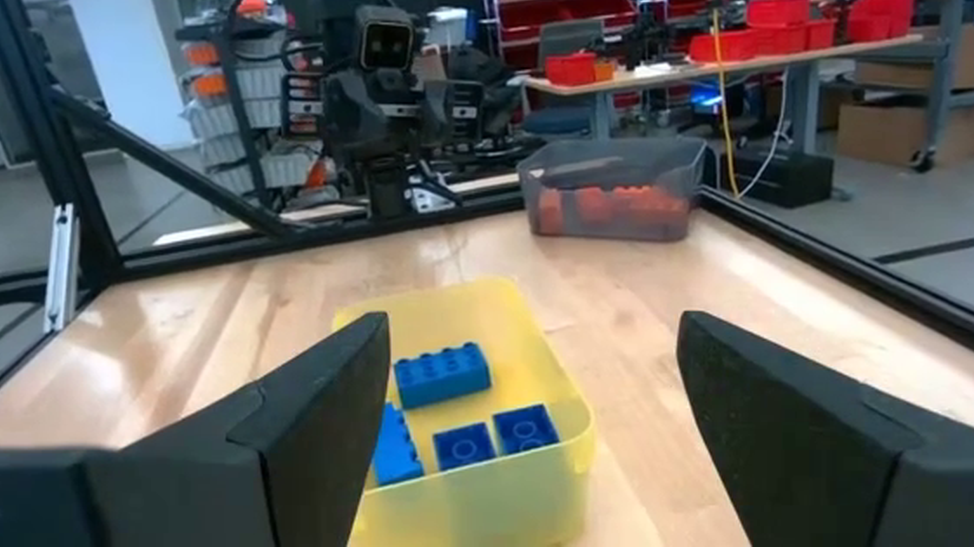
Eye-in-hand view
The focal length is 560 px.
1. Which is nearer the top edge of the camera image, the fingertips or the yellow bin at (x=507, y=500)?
The fingertips are nearer the top of the camera image than the yellow bin at (x=507, y=500).
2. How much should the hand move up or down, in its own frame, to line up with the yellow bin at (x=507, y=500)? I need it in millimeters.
Go 137 millimeters down.
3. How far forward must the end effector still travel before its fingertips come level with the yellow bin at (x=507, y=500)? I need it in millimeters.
92 millimeters or so.
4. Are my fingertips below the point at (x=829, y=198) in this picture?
Yes.
